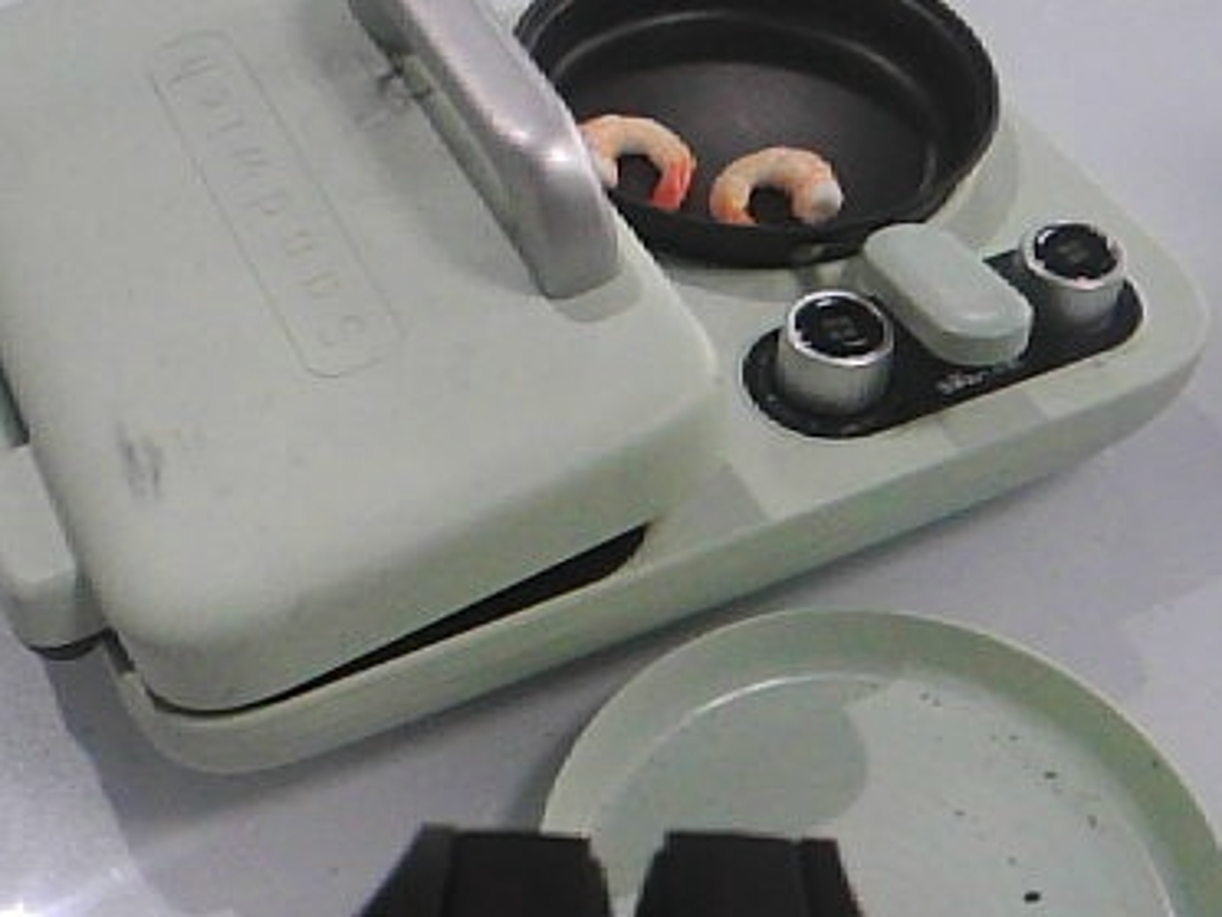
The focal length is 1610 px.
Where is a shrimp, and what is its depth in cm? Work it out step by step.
Position in the image: (799, 172)
Endpoints: (714, 185), (839, 185)
Size in pixels = 839 - 714 = 125 px
True size ≈ 4.1 cm
Depth = focal length × true size / size in pixels = 1610 × 4.1 / 125 = 52.8 cm
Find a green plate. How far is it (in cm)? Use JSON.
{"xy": [1039, 872], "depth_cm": 44.5}
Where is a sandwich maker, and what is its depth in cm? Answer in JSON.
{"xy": [339, 419], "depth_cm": 40.1}
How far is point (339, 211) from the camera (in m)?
0.438
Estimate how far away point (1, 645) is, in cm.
48.2
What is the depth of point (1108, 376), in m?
0.490
